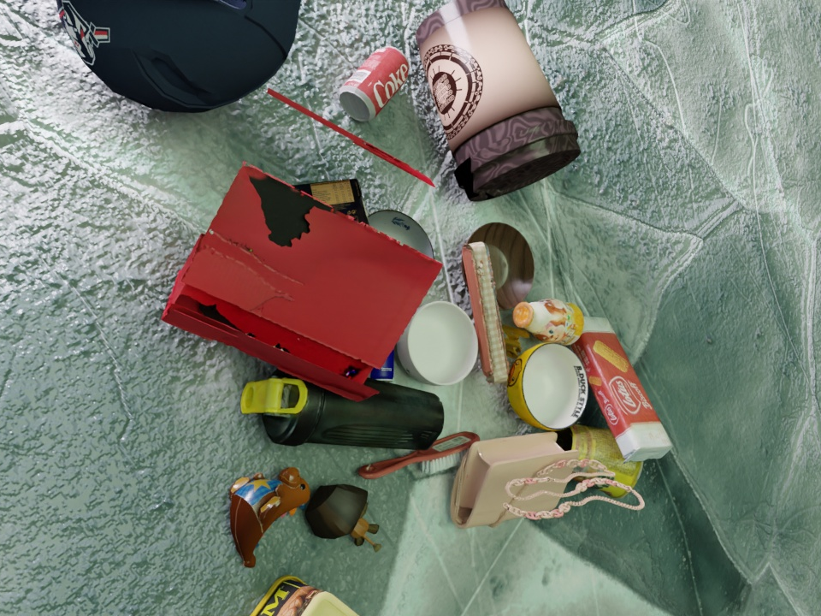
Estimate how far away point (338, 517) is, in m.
0.858
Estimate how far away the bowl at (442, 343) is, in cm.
98.8
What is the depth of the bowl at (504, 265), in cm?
107.0
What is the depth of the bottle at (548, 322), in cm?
109.1
